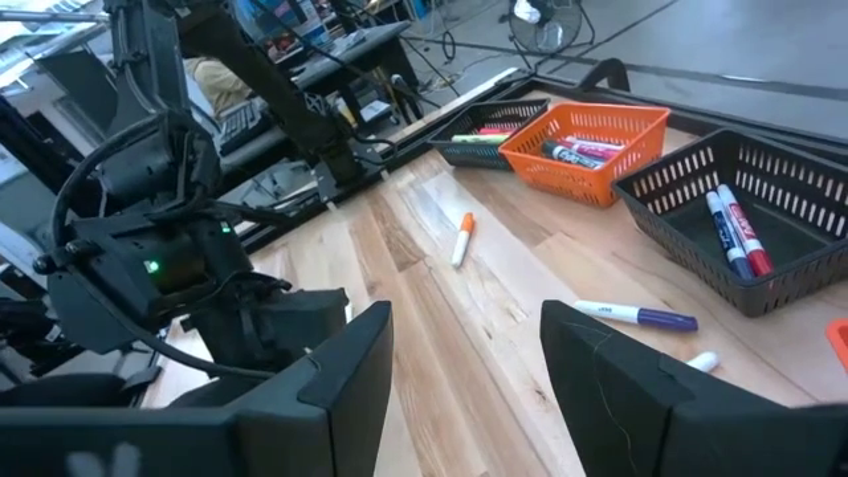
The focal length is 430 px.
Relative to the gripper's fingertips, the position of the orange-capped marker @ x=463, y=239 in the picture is higher.
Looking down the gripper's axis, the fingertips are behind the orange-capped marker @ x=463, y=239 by 36.1 centimetres.
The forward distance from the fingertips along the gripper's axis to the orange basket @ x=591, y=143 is 40.8 centimetres.
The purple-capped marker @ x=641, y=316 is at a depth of 31.0 centimetres.
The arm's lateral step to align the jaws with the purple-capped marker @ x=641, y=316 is 14.6 centimetres right.
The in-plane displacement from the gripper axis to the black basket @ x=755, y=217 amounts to 25.4 centimetres right and 4.8 centimetres down.
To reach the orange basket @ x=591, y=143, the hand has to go right.
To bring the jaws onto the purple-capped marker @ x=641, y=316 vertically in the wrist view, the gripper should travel 10.5 centimetres down.
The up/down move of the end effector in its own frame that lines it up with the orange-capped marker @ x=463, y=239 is 11.5 centimetres down.
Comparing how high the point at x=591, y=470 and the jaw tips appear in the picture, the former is lower.
